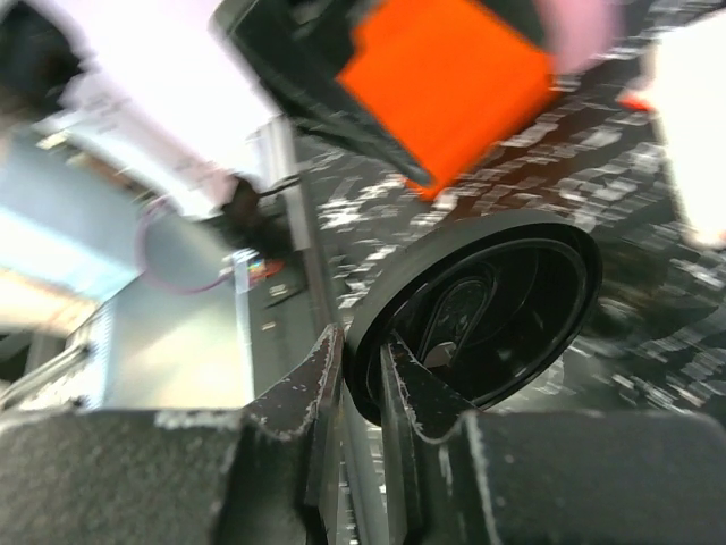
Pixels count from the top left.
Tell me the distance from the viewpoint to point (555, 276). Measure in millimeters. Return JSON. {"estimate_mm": 150}
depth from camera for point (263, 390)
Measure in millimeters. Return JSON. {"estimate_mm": 593}
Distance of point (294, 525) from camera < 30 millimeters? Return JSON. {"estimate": false}
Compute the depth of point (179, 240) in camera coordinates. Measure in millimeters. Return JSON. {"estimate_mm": 856}
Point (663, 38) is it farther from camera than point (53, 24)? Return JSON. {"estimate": true}
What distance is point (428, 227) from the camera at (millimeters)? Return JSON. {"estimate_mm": 571}
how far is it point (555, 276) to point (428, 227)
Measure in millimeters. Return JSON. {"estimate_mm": 426}
